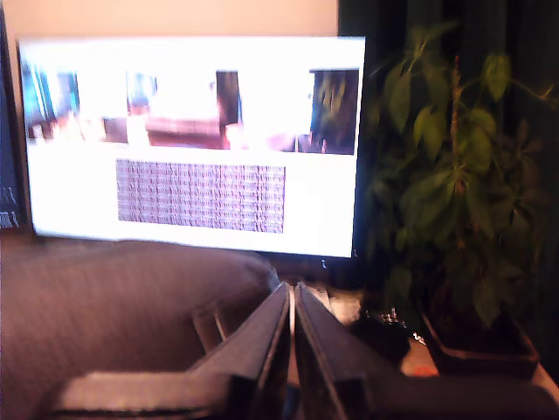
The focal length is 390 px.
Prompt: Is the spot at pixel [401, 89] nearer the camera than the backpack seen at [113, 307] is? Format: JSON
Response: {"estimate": false}

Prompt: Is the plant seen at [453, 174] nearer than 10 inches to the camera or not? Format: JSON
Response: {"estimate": false}

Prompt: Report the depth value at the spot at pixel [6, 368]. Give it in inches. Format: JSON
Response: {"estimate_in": 8.9}

